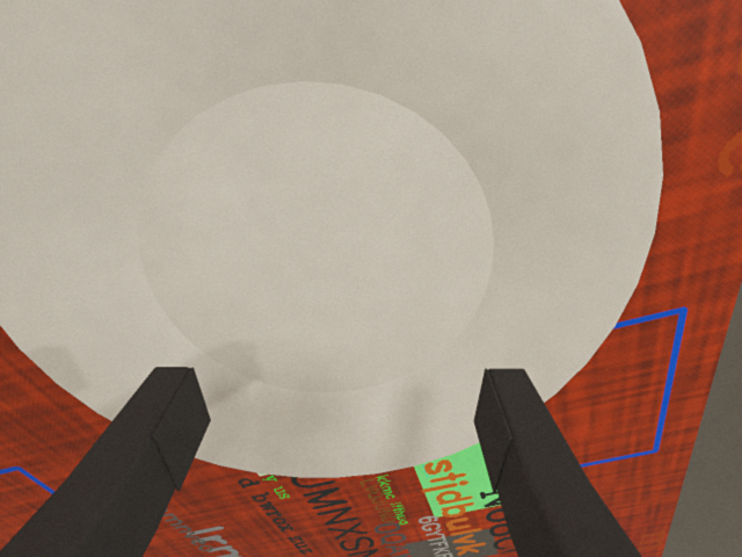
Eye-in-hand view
In the image seen by the wrist camera, must the arm shift upward or downward to aim at the plate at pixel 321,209?
Shift up, then it points at the plate.

In gripper-forward terms, how far away is point 20,42 from the tips? [millimetres] No need to be exact.
I'd say 35 mm.

Teleop question: on the wrist feed, do I drive up or down to aim at point 20,42?
Up.

How far left/right must the TCP travel to sit in line with the plate? [millimetres] No need to be exact.
My estimate is 8 mm left.

gripper axis vs point 114,333: inside 48 mm? Write 1 for yes and 0 for no.
0

